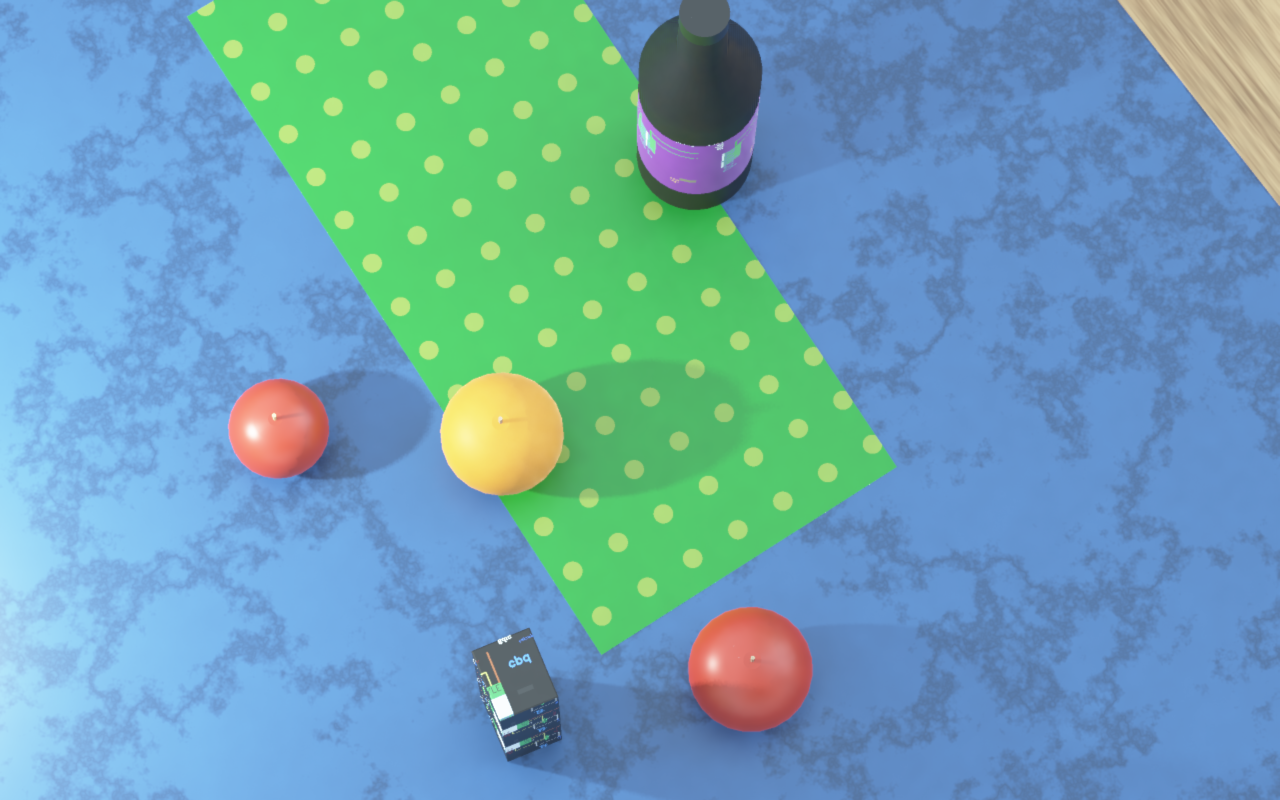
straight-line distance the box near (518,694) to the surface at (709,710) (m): 0.18
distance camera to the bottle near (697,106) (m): 2.51
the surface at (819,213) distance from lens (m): 2.71
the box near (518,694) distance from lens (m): 2.46
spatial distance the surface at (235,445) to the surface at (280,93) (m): 0.25
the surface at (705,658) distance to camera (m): 2.59
